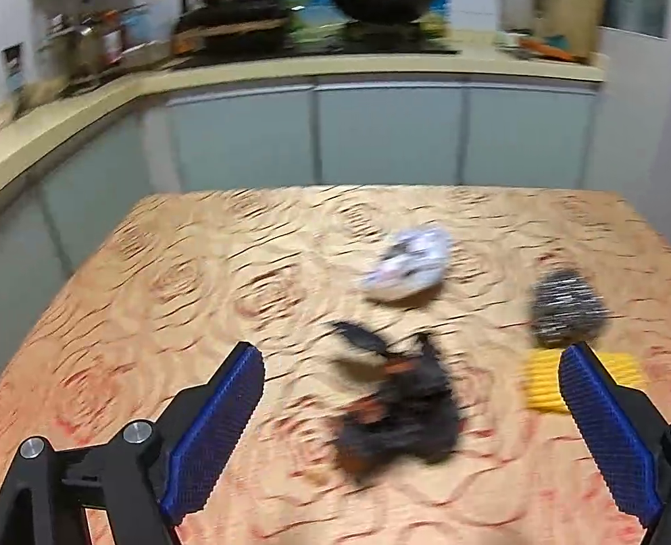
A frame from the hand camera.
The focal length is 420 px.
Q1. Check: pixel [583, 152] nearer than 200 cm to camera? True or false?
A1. true

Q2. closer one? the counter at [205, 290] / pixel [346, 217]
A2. the counter at [205, 290]

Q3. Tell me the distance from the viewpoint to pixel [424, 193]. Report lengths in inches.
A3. about 19.1 in

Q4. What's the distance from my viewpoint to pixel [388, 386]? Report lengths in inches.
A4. about 7.9 in

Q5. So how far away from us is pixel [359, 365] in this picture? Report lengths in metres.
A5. about 0.282 m

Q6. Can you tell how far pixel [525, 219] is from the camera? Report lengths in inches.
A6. about 16.7 in

